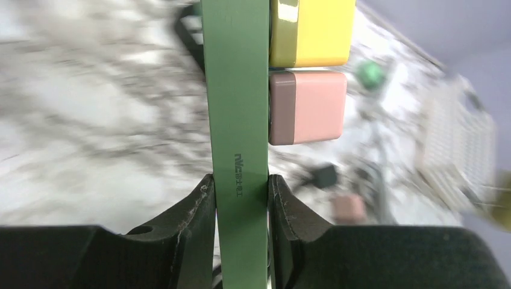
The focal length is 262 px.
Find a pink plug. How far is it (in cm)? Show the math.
Position in the image: (307, 107)
Endpoints: (307, 71), (307, 142)
Apparent size = 142 - 71 = 71 px
Real size ~ 4.0 cm
Depth = focal length * real size / apparent size = 262 * 4.0 / 71 = 14.8 cm
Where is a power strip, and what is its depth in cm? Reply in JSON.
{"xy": [238, 120], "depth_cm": 12.4}
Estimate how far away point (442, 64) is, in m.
0.843
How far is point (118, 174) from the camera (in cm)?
25.6
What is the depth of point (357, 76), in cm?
53.0
